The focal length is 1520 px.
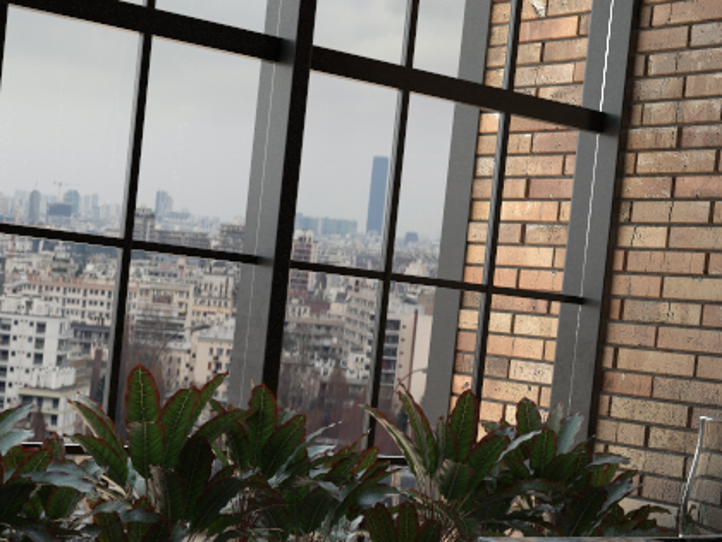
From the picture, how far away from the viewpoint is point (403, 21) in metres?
4.21

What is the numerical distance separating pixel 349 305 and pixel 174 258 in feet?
1.90

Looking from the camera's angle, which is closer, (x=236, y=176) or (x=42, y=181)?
(x=42, y=181)

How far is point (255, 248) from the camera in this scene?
3916 mm

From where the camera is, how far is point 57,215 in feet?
11.6

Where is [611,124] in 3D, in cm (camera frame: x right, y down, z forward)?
(74, -43, 469)

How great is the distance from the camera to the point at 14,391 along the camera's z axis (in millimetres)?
3483

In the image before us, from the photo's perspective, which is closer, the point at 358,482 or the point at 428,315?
the point at 358,482

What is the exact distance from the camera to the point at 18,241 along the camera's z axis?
3476 millimetres

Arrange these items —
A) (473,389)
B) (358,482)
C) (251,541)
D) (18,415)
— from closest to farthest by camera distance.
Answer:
(18,415) → (358,482) → (251,541) → (473,389)

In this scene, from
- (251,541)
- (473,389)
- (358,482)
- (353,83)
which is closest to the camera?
(358,482)

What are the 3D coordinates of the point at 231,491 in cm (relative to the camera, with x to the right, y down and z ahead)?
(-28, 47, 323)

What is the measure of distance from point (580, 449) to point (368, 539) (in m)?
0.68

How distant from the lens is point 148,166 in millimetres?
3699

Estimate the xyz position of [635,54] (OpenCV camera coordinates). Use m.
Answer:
(0.81, -0.64, 4.69)

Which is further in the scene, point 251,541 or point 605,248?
point 605,248

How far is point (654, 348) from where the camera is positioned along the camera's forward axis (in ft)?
14.9

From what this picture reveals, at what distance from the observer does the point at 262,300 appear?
3.88 meters

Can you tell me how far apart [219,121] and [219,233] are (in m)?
0.28

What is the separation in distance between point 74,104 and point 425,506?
1300 mm

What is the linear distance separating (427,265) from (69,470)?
1550 millimetres

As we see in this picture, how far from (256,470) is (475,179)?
1.32m

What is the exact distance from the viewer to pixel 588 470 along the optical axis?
395cm
